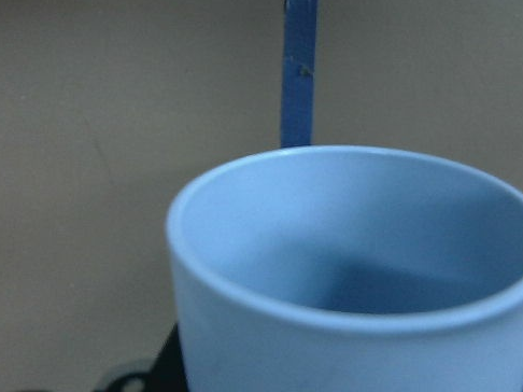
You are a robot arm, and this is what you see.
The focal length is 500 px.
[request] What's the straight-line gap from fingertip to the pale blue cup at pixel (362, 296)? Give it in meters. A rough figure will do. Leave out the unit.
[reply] 0.01
